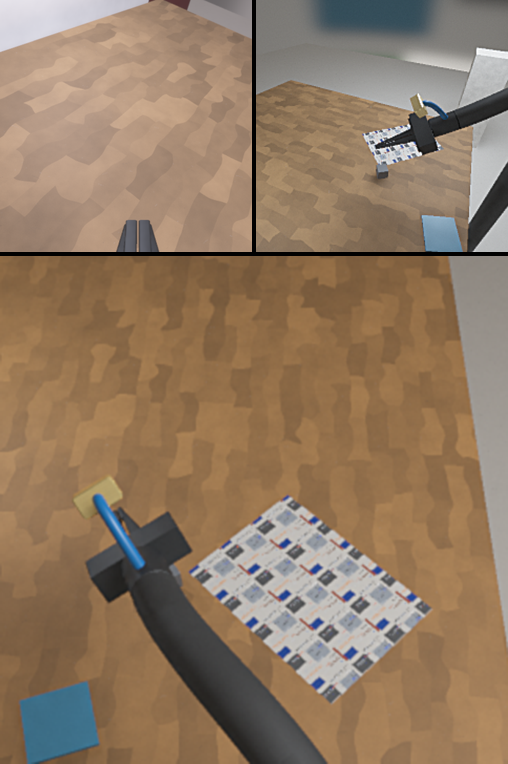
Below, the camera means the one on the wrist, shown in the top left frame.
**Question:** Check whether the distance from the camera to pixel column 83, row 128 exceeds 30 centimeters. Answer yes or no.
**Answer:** yes

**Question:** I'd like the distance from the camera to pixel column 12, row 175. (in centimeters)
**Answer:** Its depth is about 35.9 centimeters.

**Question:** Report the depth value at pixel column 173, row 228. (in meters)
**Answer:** 0.344 meters from the camera.

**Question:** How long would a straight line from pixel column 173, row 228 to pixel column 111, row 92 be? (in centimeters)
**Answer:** About 27.2 centimeters.

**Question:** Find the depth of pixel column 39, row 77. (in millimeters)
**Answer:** It's roughly 515 millimeters from the lens.

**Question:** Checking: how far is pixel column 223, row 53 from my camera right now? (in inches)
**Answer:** Pixel column 223, row 53 sits about 30.1 inches away.

